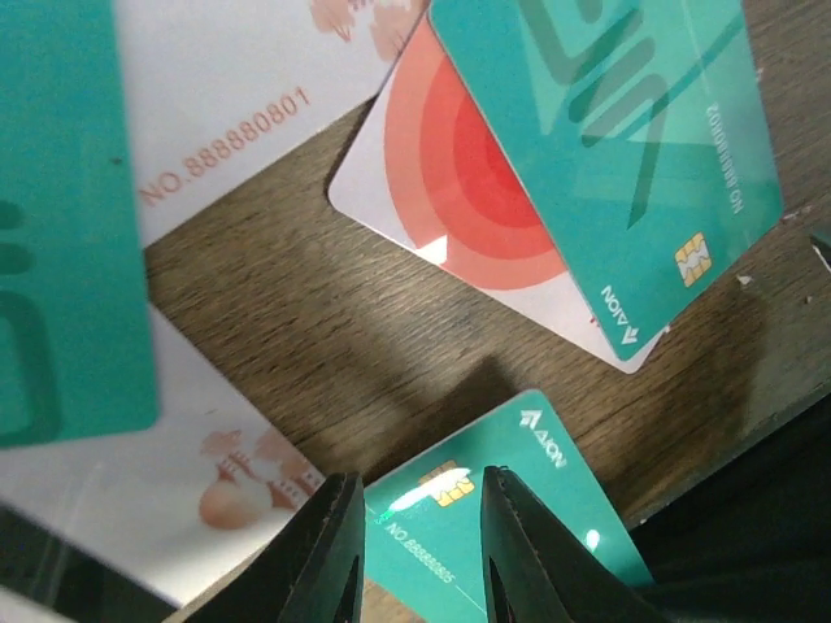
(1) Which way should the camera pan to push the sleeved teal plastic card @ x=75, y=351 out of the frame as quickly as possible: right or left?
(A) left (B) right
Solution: B
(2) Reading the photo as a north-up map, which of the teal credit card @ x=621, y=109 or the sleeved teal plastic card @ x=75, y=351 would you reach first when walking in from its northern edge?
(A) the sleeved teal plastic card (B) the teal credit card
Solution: B
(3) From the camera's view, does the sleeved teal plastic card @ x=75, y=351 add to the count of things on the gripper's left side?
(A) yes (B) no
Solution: A
